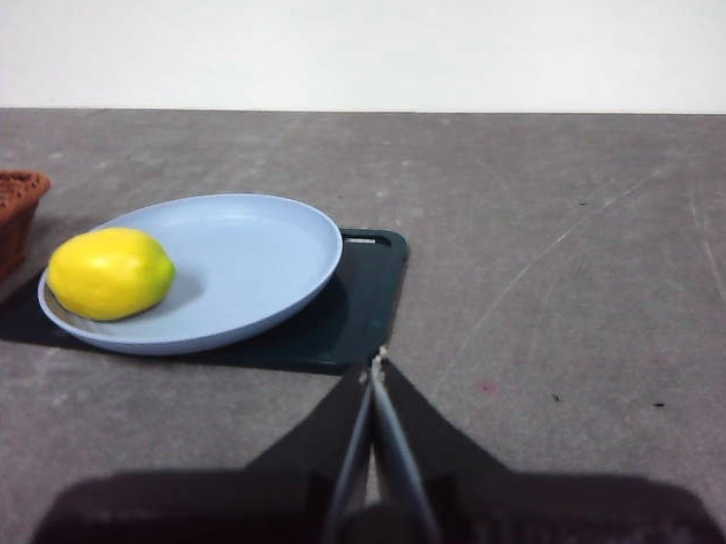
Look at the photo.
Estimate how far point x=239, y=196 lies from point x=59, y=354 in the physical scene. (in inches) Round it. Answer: 7 in
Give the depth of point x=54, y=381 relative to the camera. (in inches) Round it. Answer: 12 in
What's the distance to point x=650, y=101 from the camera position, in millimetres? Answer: 685 mm
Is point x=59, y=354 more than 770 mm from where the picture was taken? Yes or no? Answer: no
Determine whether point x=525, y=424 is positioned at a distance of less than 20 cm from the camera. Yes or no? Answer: no
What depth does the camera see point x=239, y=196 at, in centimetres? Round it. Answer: 45 cm
